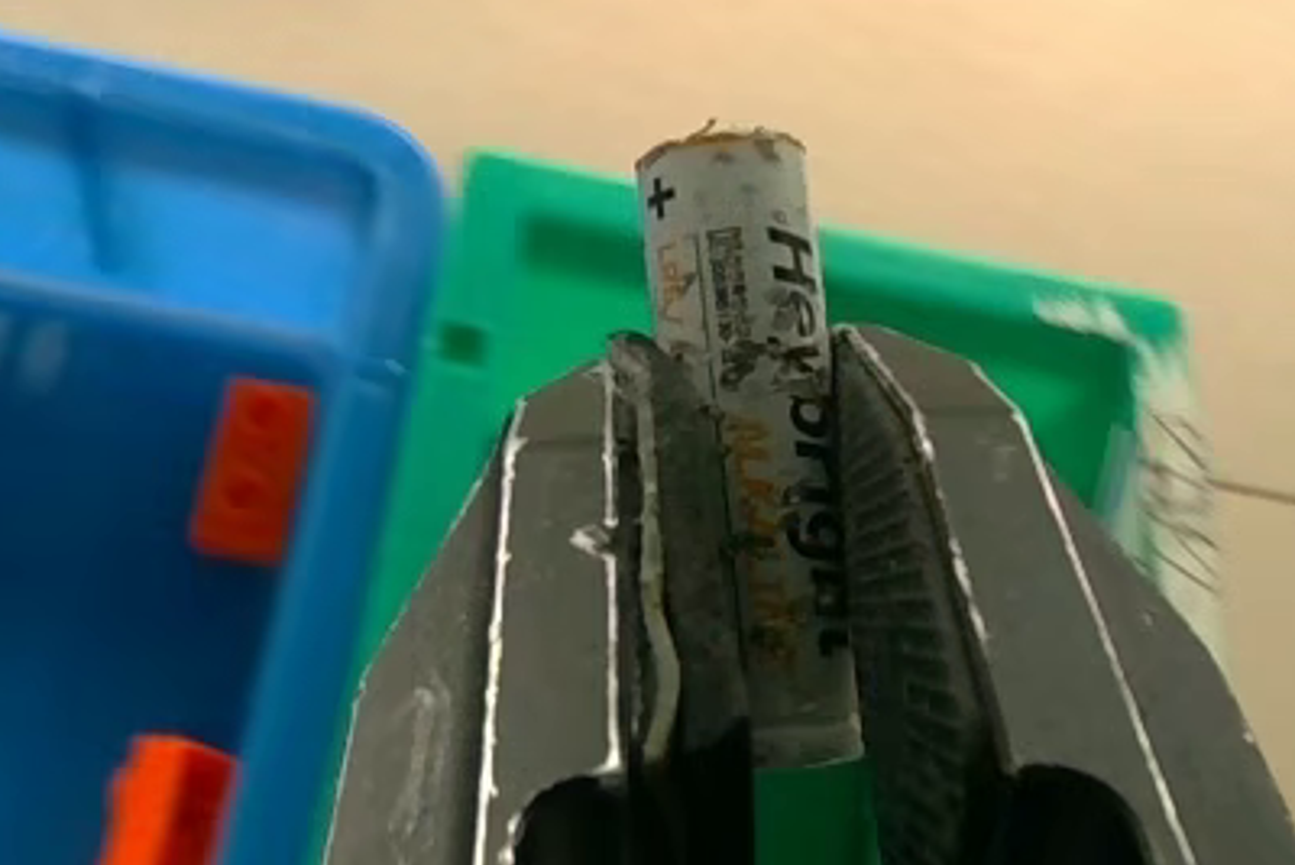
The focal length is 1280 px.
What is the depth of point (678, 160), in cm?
9.9
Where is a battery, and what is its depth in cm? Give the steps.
Location: (733, 413)
Endpoints: (714, 127), (801, 762)
Size in the image = √((801 - 714)² + (762 - 127)²) = 641 px
Real size ≈ 4.6 cm
Depth = focal length × real size / size in the image = 1280 × 4.6 / 641 = 9.2 cm
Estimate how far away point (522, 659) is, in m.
0.061
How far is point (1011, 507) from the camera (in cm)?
6.9
